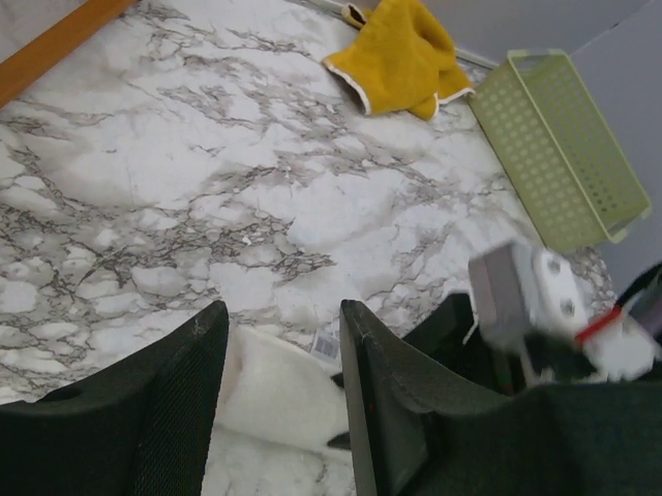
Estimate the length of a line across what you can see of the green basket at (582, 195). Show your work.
Actual size ≈ 27.1 cm
Opposite edges: (506, 61), (607, 239)
Apparent size = √((607 - 506)² + (239 - 61)²) = 205 px
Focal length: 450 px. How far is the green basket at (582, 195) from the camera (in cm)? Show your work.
Distance = focal length · actual size / apparent size = 450 · 27.1 / 205 = 59.5 cm
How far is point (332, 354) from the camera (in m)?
0.390
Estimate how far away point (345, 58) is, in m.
0.520
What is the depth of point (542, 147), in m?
0.601
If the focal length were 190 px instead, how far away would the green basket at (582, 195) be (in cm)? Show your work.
Distance = focal length · actual size / apparent size = 190 · 27.1 / 205 = 25.1 cm
